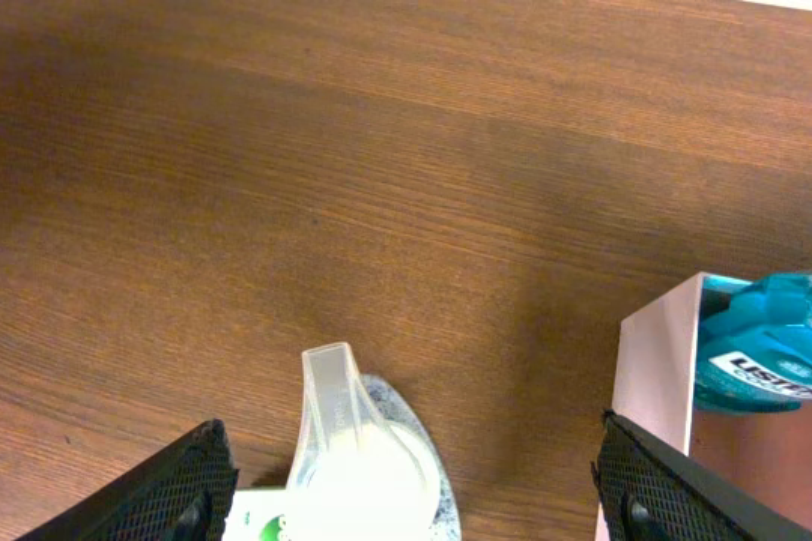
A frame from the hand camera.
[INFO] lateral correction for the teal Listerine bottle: right
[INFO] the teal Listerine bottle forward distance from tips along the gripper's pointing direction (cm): 6.4
